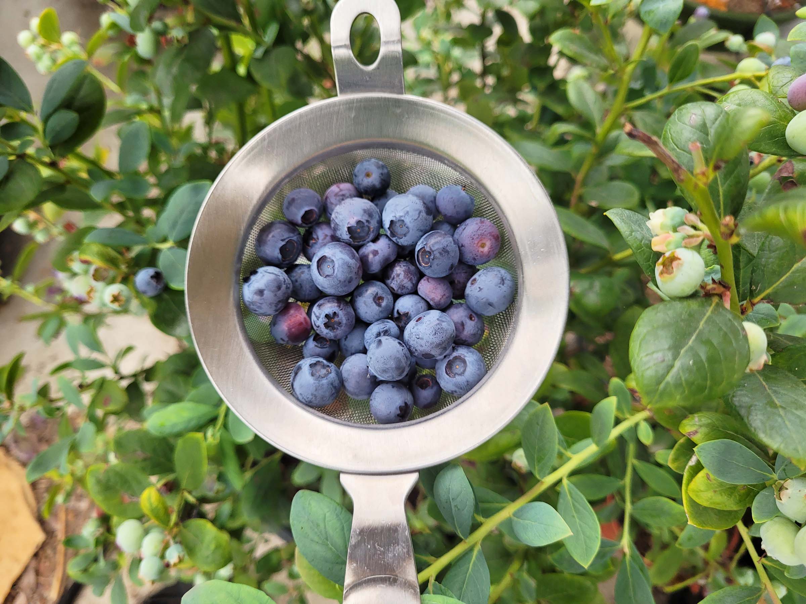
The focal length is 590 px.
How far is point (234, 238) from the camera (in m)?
0.171
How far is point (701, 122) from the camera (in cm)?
10.3
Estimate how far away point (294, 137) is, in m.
0.171
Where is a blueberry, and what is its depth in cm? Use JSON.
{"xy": [336, 269], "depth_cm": 16.6}
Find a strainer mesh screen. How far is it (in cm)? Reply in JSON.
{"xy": [401, 181], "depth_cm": 20.0}
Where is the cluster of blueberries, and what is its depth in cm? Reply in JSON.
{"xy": [381, 292], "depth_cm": 17.7}
